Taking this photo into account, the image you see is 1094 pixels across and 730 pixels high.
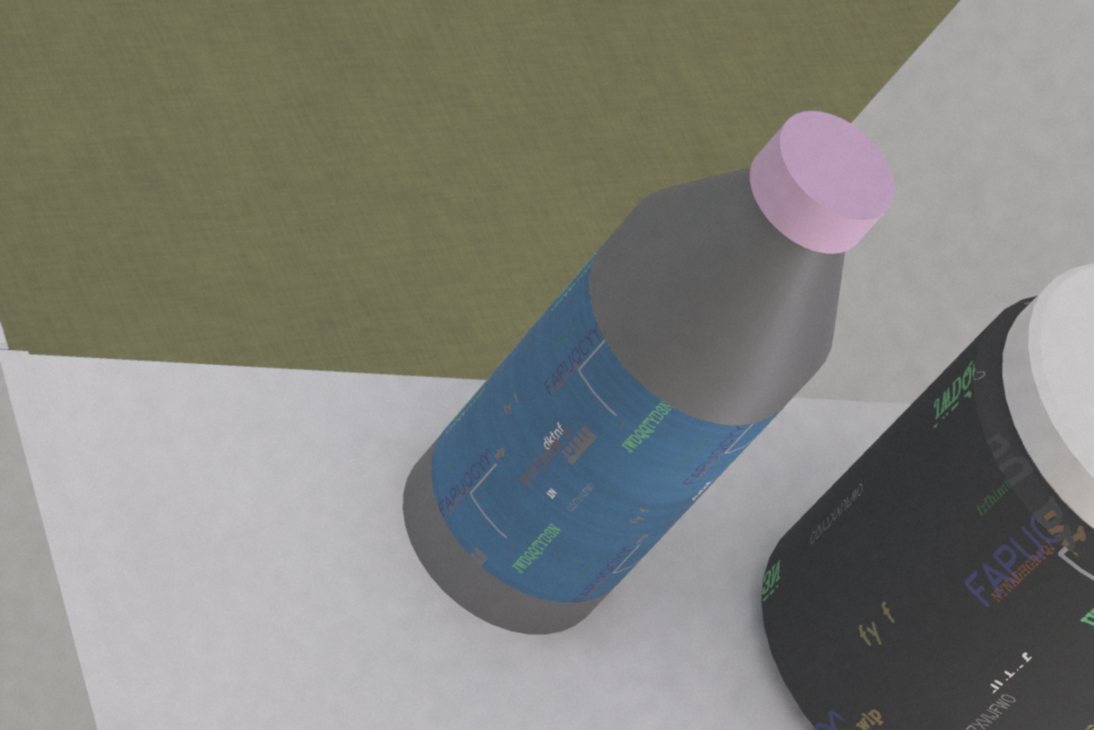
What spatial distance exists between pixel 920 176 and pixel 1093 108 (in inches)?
3.41

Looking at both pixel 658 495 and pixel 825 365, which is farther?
pixel 825 365

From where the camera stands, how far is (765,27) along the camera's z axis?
234.8 centimetres

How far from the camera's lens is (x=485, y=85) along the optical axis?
2.215 meters

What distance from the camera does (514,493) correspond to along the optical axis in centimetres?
108.2

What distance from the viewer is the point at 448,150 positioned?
217.6cm

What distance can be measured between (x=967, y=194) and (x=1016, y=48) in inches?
2.02

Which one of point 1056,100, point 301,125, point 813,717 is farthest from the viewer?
point 301,125

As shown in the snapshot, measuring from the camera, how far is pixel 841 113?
2339 mm

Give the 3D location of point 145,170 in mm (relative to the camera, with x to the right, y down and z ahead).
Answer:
(-181, -87, 2068)

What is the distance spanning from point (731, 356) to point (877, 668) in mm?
118

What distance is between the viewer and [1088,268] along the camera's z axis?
1.101 meters

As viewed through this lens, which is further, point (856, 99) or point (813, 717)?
point (856, 99)

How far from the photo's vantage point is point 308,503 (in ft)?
3.619

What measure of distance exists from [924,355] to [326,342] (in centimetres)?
60.5

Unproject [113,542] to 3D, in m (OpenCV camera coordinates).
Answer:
(-0.101, 0.041, 1.066)

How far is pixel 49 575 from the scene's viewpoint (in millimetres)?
1054
